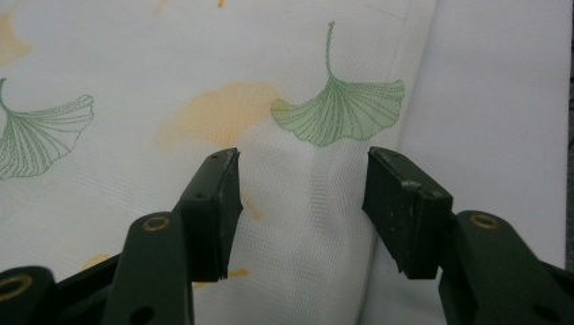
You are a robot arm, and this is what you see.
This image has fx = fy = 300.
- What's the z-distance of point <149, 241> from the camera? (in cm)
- Depth: 6.3 cm.
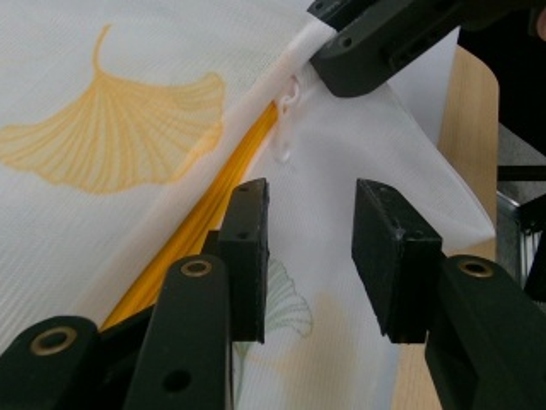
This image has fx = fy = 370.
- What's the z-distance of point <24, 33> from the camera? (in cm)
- Depth: 14.5 cm.
